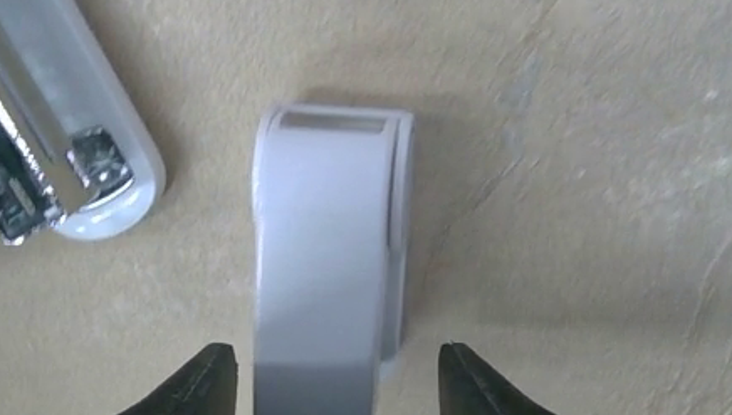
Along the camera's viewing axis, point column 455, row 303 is 160 millimetres out.
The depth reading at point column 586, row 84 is 142 millimetres.
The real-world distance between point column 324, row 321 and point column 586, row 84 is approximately 67 millimetres.
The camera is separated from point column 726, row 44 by 137 millimetres.
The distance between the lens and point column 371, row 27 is 143 millimetres.
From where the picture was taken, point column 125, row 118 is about 146 millimetres away.
